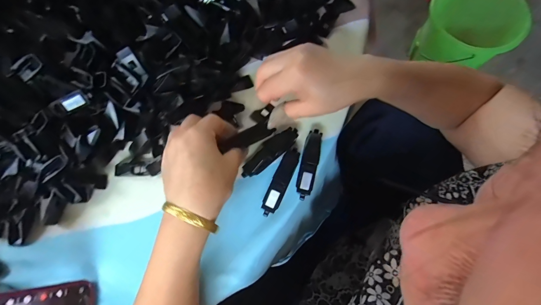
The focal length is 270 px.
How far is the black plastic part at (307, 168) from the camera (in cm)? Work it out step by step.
Edge pixels: (317, 128), (302, 200)
Real span ≈ 8.2 cm
Span in the image = √((317 − 302)² + (200 − 128)²) = 74 px
Distance = focal length × real span ÷ span in the image = 270 × 8.2 ÷ 74 = 29.9 cm
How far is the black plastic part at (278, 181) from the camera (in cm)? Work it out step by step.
Edge pixels: (295, 147), (265, 216)
Real span ≈ 8.3 cm
Span in the image = √((295 − 265)² + (216 − 147)²) = 75 px
Distance = focal length × real span ÷ span in the image = 270 × 8.3 ÷ 75 = 29.9 cm
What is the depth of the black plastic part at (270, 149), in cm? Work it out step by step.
Edge pixels: (241, 174), (297, 129)
Real span ≈ 8.4 cm
Span in the image = √((297 − 241)² + (174 − 129)²) = 72 px
Distance = focal length × real span ÷ span in the image = 270 × 8.4 ÷ 72 = 31.5 cm
